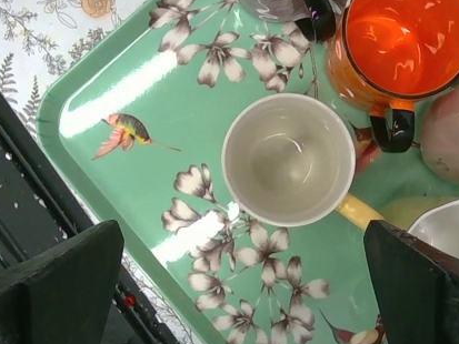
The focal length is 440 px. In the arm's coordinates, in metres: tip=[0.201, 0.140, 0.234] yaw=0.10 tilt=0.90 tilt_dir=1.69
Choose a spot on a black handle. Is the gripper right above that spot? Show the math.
Black handle: at (316, 27)
Where the gripper would land: (247, 215)
Gap right in the image ≈ 0.046 m
Gap up in the image ≈ 0.124 m
Image right, in the arm's axes = (cos(yaw), sin(yaw)) = (cos(0.10), sin(0.10)) = (0.995, 0.100)
Image up, in the arm's axes = (-sin(yaw), cos(yaw)) = (-0.100, 0.995)
Move = gap right × image right + gap up × image up = 0.046 × (0.995, 0.100) + 0.124 × (-0.100, 0.995) = (0.033, 0.128) m
Goal = tip + move = (0.201, 0.140) + (0.033, 0.128) = (0.234, 0.268) m
Length of the move = √(0.033² + 0.128²) = 0.132 m
Lined up (within 0.02 m)? 0.132 ≥ 0.02, so no
